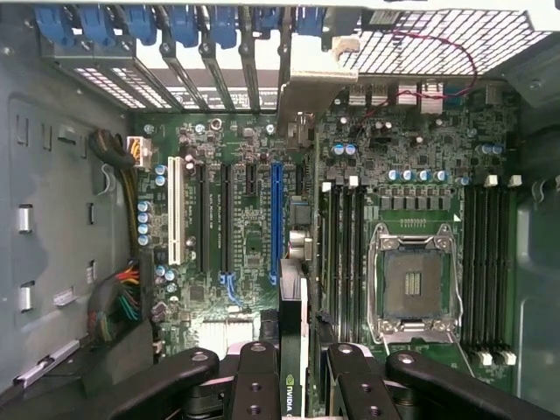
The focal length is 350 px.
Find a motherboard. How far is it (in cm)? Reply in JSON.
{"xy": [395, 185], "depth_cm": 29.0}
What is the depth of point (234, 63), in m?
0.19
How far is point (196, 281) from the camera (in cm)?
28.8
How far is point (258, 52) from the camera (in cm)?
18.0
